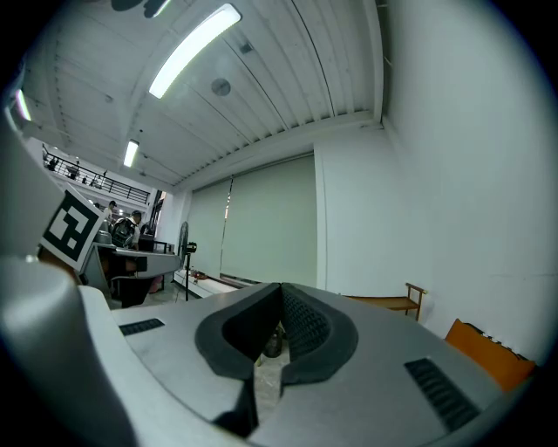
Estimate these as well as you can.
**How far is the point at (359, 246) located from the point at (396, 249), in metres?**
0.38 metres.

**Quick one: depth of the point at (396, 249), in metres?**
1.05 metres.

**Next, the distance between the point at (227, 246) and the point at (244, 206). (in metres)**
0.83 metres.

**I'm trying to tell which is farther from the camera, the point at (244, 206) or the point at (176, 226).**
The point at (176, 226).

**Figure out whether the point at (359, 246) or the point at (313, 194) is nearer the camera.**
The point at (359, 246).

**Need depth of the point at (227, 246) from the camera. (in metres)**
2.38 metres.

